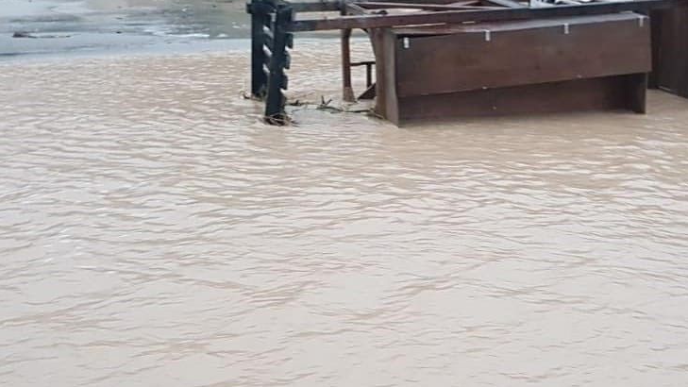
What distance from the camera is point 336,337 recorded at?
6.09 m

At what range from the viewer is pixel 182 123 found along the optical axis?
11184mm

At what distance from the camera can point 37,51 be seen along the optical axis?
15540 mm

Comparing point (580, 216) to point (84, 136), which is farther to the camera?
point (84, 136)

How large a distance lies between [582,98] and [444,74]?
61.4 inches

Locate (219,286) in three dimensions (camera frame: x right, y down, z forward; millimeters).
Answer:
(-660, 496, 6813)

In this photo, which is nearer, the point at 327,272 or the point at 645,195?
the point at 327,272

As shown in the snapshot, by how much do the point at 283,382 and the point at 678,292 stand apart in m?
2.35

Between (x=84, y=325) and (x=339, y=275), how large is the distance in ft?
4.67

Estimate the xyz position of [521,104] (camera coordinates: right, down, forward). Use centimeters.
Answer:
(161, -81, 1130)

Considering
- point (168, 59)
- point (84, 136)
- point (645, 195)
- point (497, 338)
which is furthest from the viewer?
point (168, 59)

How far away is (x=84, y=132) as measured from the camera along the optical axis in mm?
10804

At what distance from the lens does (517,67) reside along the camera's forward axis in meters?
10.9

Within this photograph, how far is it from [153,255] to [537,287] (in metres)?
2.22

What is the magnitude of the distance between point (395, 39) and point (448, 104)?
2.53 feet

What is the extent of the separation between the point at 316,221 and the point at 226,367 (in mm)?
2441

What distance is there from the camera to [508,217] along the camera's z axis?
8.16m

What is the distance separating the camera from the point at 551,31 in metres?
11.0

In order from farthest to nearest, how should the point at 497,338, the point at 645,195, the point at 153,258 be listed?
the point at 645,195 → the point at 153,258 → the point at 497,338

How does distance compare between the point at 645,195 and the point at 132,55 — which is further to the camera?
the point at 132,55

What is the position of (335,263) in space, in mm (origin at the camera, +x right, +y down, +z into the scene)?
(-45, 399, 7179)

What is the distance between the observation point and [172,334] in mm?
6147

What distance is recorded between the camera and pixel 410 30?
10.8 meters
